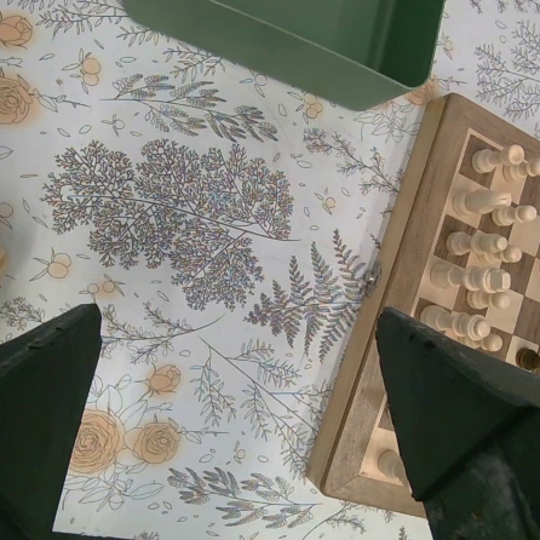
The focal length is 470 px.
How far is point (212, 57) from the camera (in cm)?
29.8
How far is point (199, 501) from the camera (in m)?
0.301
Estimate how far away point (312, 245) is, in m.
0.322
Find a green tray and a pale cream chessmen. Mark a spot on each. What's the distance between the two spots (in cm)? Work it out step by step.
Green tray: pixel (340, 28), depth ≈ 32.4 cm
Pale cream chessmen: pixel (486, 159), depth ≈ 32.9 cm
Offset across the image ≈ 13.6 cm
Depth offset = 32.9 − 32.4 = 0.5 cm
Distance = √(offset across the image² + depth offset²) = √(13.6² + 0.5²) = 13.6 cm
